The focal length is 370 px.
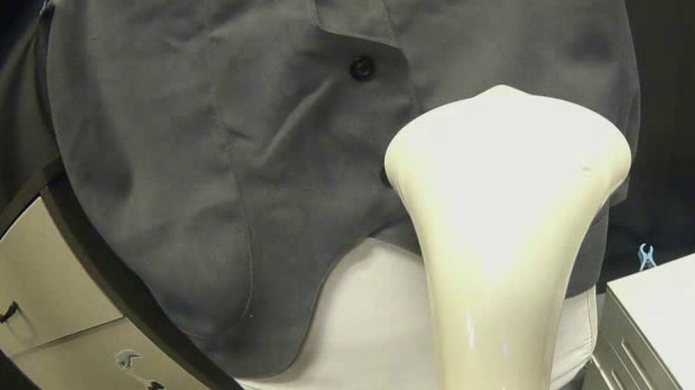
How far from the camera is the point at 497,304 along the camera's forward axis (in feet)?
0.336

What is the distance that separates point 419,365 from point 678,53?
1.128m

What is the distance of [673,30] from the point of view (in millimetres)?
656

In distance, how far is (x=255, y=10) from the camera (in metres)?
0.200

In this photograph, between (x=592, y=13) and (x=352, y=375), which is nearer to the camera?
(x=592, y=13)

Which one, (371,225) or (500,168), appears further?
(371,225)

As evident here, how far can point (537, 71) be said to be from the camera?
19.2 cm

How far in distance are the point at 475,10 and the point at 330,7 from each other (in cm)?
8.4

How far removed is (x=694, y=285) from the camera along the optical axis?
1.345 ft

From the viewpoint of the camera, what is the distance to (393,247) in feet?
0.820

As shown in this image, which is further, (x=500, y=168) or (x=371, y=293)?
(x=371, y=293)

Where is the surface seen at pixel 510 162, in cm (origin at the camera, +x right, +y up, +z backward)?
(5.6, 1.4, -12.3)

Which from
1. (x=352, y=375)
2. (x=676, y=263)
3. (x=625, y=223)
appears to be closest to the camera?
(x=352, y=375)

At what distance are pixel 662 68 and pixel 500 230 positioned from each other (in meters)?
1.100

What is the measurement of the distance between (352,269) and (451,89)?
5.86 inches

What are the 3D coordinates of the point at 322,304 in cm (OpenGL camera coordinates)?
(-2.2, -8.9, -26.3)

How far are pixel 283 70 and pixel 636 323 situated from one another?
0.588 meters

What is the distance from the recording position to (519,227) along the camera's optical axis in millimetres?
109

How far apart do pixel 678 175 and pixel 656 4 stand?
63.5 cm

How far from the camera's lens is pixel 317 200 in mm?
239

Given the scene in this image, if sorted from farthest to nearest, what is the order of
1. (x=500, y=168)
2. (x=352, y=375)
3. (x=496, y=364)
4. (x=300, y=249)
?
(x=352, y=375), (x=300, y=249), (x=500, y=168), (x=496, y=364)

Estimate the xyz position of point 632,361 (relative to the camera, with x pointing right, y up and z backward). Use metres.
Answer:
(0.441, -0.309, -0.414)

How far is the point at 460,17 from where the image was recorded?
19.4 cm
